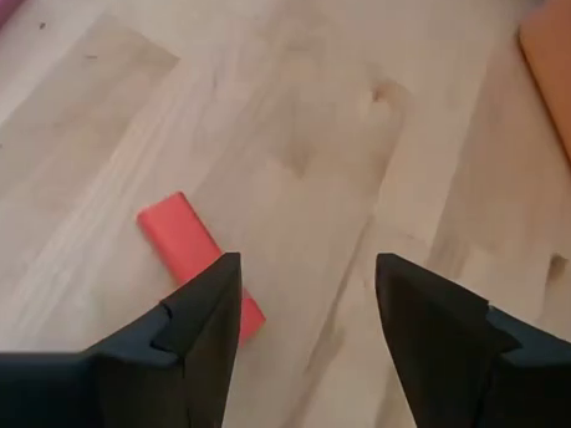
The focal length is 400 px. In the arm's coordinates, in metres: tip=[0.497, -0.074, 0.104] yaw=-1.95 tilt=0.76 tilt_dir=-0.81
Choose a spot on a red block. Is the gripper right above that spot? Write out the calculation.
Red block: at (193, 250)
Spot straight below the gripper: (214, 308)
Error right in the image ≈ -0.014 m
Error up in the image ≈ 0.025 m
Image right, in the arm's axes = (cos(yaw), sin(yaw)) = (cos(-1.95), sin(-1.95)) = (-0.370, -0.929)
Image up, in the arm's axes = (-sin(yaw), cos(yaw)) = (0.929, -0.370)
Move = error right · image right + error up · image up = -0.014 · (-0.370, -0.929) + 0.025 · (0.929, -0.370) = (0.028, 0.004) m
Goal = tip + move = (0.497, -0.074) + (0.028, 0.004) = (0.525, -0.070) m
Distance to move = √(0.028² + 0.004²) = 0.028 m
Lined up (within 0.02 m)? 0.028 ≥ 0.02, so no
